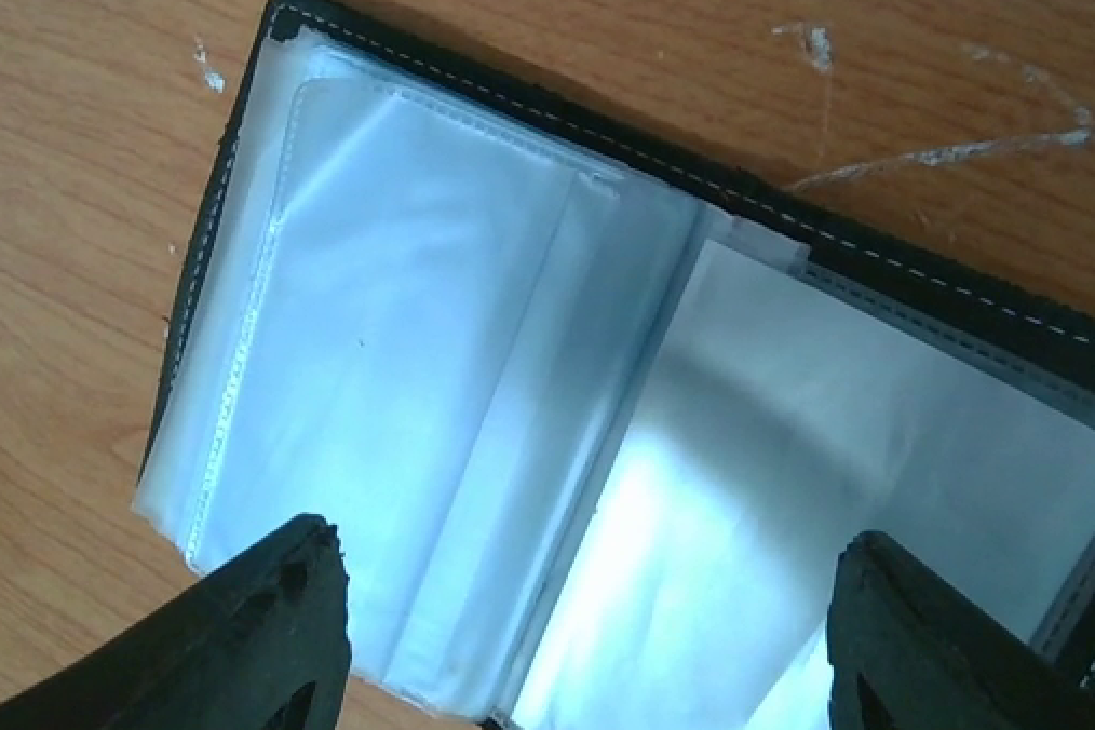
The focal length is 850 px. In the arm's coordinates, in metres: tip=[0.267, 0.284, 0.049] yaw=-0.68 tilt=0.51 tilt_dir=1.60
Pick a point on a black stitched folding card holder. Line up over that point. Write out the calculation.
Black stitched folding card holder: pixel (597, 391)
Spot straight below the gripper: (665, 478)
Error right in the picture ≈ -0.011 m
Error up in the picture ≈ 0.012 m
Picture right, in the arm's axes = (cos(yaw), sin(yaw)) = (cos(-0.68), sin(-0.68)) = (0.778, -0.629)
Picture up, in the arm's axes = (-sin(yaw), cos(yaw)) = (0.629, 0.778)
Move = error right × picture right + error up × picture up = -0.011 × (0.778, -0.629) + 0.012 × (0.629, 0.778) = (-0.001, 0.016) m
New position = tip + move = (0.267, 0.284) + (-0.001, 0.016) = (0.266, 0.300) m
Distance to move = √((-0.001)² + 0.016²) = 0.016 m
Lined up before the move (within 0.02 m)? 0.016 < 0.02, so yes
